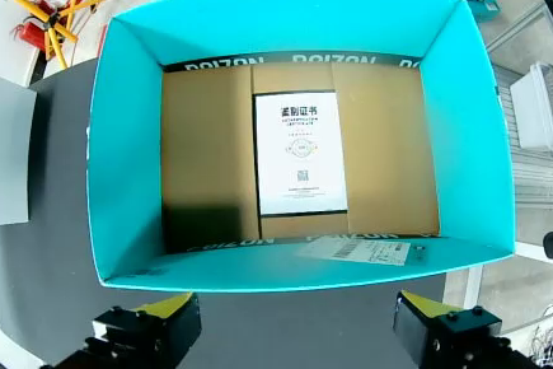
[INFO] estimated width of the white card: 4.6 inches
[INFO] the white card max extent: 6.6 inches
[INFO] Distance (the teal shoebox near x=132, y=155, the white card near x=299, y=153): 8.3 inches
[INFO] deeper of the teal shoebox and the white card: the white card
